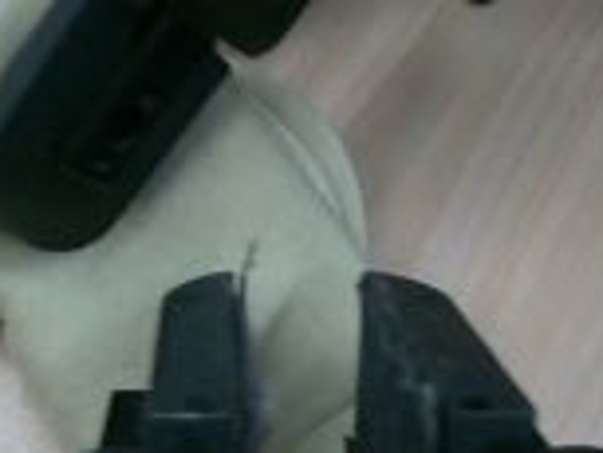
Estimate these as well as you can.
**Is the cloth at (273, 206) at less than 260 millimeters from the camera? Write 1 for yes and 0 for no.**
1

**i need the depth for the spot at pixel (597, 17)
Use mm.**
about 195 millimeters

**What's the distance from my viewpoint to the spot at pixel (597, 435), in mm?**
about 144 millimeters

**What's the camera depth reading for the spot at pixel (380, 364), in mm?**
about 91 millimeters

